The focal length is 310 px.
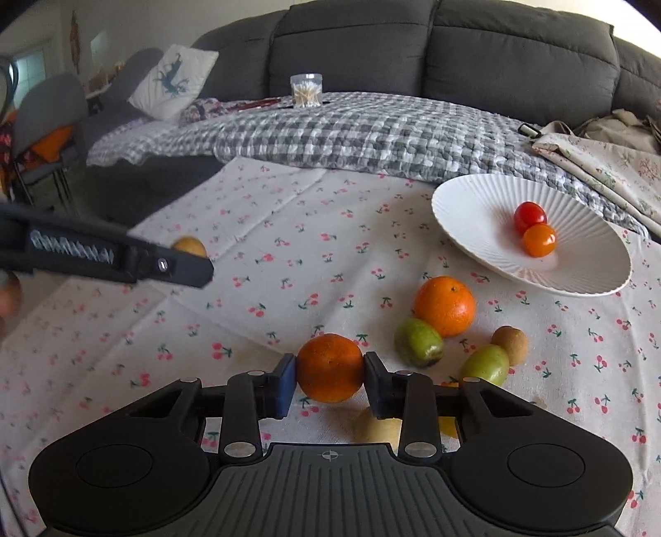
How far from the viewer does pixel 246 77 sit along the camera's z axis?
3.250 ft

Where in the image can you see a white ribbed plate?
[488,231]

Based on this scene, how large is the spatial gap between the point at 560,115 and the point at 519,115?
0.123 meters

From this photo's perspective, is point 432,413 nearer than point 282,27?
Yes

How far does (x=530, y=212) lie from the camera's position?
0.878ft

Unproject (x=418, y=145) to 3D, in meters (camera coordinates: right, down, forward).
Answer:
(0.124, -0.200, 0.396)

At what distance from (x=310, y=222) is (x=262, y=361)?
18.4 cm

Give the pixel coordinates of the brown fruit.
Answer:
(189, 246)

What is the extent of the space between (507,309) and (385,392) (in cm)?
17.6

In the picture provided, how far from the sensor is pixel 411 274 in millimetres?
255

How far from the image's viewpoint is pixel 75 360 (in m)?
0.204

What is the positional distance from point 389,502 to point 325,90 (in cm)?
108.0

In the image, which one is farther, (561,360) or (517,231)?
(517,231)

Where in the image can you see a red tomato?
(529, 215)

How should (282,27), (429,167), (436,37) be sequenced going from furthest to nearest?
(282,27), (436,37), (429,167)

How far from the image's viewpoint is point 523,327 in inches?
8.07

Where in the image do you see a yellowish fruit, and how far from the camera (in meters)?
[378,427], 0.137 meters

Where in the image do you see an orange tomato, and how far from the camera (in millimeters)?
[538, 239], 249 millimeters

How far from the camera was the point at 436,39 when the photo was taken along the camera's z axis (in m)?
0.683

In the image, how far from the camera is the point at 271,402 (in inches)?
3.65

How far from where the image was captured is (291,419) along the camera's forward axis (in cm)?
16.9

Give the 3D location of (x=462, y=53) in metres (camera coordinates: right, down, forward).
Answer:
(0.377, -0.673, 0.644)
